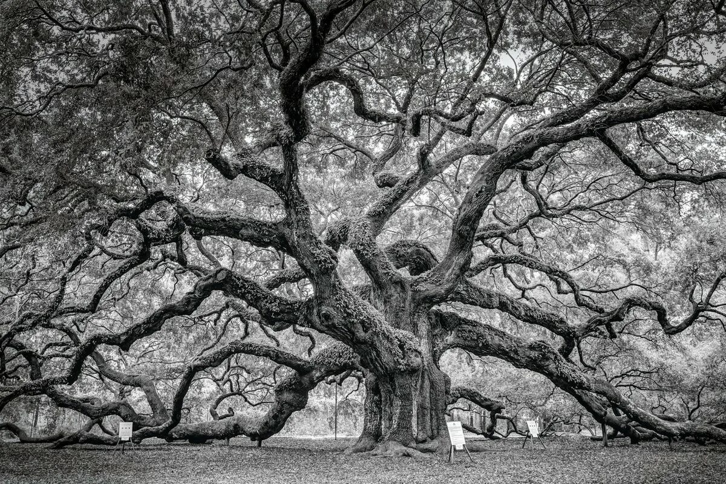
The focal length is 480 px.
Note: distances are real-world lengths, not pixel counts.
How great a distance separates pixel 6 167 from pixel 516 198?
1147cm

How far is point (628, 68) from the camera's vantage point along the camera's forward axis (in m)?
7.28

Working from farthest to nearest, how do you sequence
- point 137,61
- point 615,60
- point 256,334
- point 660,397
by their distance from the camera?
point 256,334 > point 660,397 > point 615,60 > point 137,61

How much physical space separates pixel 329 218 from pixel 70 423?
16.4m

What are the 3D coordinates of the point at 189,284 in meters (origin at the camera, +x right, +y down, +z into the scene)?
(-5.37, 1.32, 14.72)

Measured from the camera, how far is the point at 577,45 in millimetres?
7445

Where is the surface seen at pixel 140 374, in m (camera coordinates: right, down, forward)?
(-5.46, 3.25, 11.71)

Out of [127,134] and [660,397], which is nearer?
[127,134]

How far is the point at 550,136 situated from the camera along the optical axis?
7.30 metres

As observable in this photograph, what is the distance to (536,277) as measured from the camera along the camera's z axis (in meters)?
19.1

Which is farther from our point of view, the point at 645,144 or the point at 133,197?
the point at 645,144

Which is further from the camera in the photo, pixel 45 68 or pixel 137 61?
pixel 45 68

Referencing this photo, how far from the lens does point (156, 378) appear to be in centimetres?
1281

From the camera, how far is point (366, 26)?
28.2 ft

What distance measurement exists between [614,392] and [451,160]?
19.1 ft

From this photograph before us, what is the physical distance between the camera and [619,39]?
7.58m

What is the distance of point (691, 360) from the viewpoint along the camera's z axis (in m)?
12.3

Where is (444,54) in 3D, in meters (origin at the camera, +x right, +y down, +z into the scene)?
(1.50, -3.47, 8.80)

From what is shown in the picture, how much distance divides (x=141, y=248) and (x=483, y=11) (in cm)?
676

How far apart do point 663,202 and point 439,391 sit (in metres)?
6.46

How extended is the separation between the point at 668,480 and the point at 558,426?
1217 centimetres

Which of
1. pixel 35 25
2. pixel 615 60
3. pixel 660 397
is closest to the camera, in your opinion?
pixel 35 25

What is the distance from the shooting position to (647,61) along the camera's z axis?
662 cm
